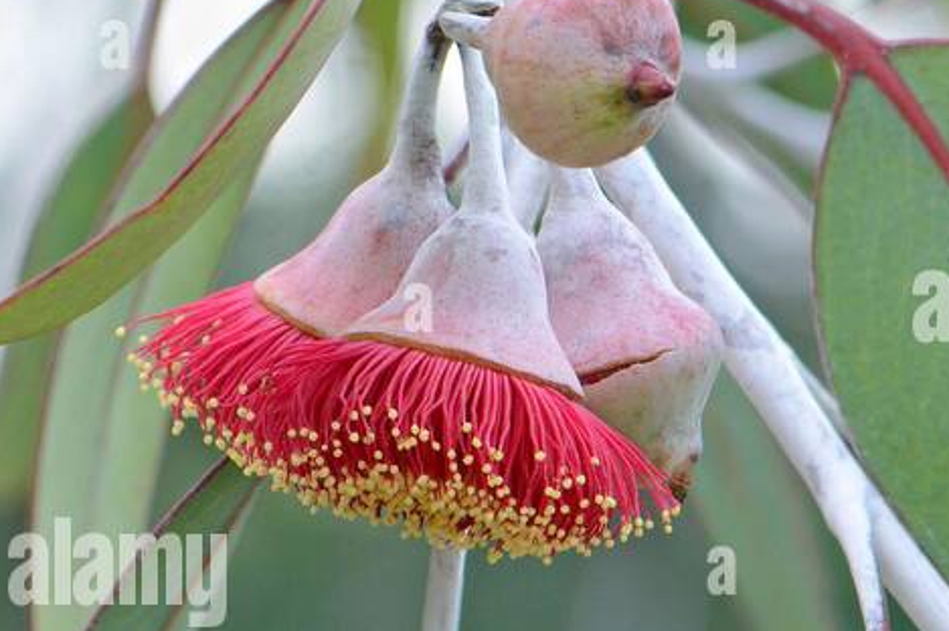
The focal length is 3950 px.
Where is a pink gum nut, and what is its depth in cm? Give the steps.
Location: (628, 328)
Opposite edges: (559, 183), (693, 478)
Span in the image = √((693 − 559)² + (478 − 183)²) = 324 px
True span ≈ 2.4 cm
Distance from the camera = focal length × true span / span in the image = 3950 × 2.4 / 324 = 29.3 cm
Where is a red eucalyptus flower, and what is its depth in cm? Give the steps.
Location: (407, 385)
Opposite edges: (199, 300), (672, 496)
Span in the image = √((672 − 199)² + (496 − 300)²) = 512 px
True span ≈ 4.0 cm
Distance from the camera = focal length × true span / span in the image = 3950 × 4.0 / 512 = 30.9 cm
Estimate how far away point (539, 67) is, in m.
0.278
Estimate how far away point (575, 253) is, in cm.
29.6
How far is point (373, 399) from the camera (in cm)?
31.2
